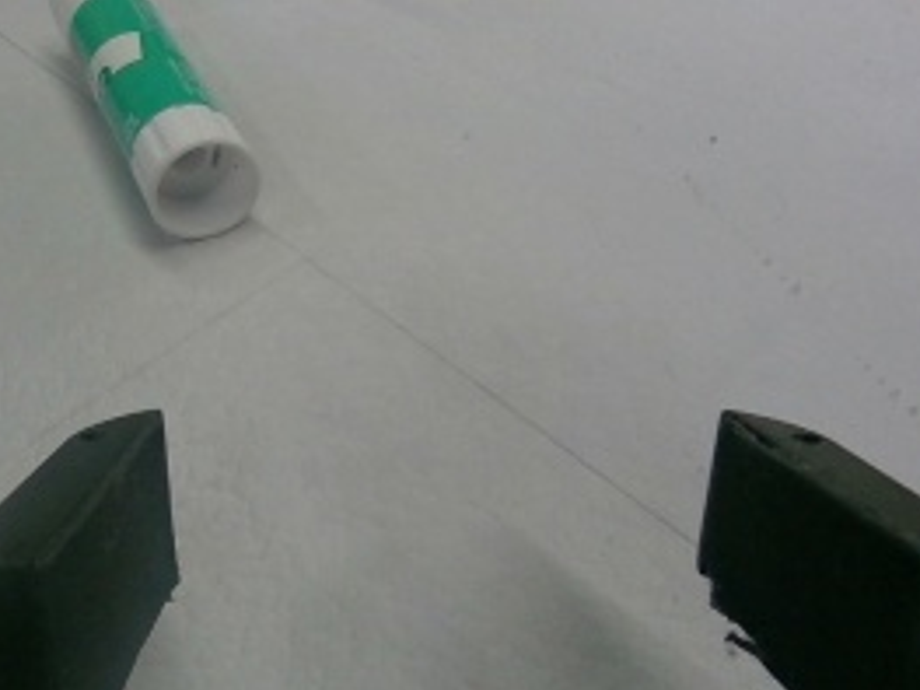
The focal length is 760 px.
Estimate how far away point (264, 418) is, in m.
0.145
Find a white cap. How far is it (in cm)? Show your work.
Position in the image: (194, 162)
Opposite edges: (165, 114), (223, 230)
Size in pixels = √((223 - 165)² + (230 - 114)²) = 130 px
Real size ≈ 2.7 cm
Distance = focal length × real size / size in pixels = 760 × 2.7 / 130 = 15.8 cm
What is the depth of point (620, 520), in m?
0.133
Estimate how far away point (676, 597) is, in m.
0.125
